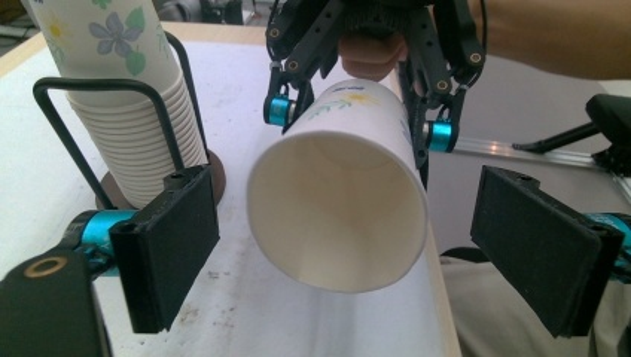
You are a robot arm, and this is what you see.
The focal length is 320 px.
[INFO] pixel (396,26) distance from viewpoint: 17.2 centimetres
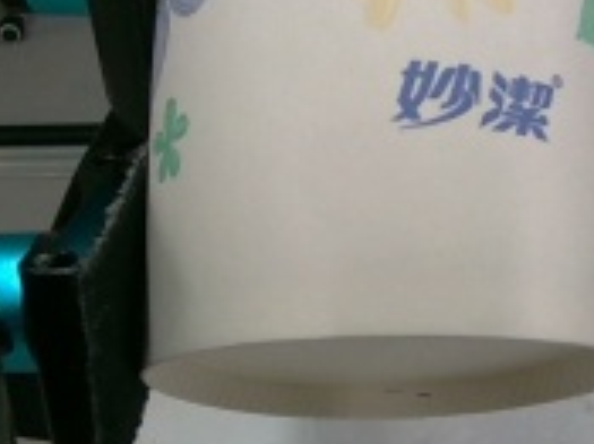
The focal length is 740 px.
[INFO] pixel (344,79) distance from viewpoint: 7.3 centimetres
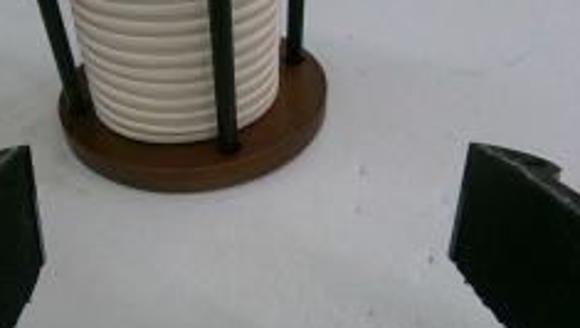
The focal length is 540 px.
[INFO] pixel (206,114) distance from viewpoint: 18.0 centimetres
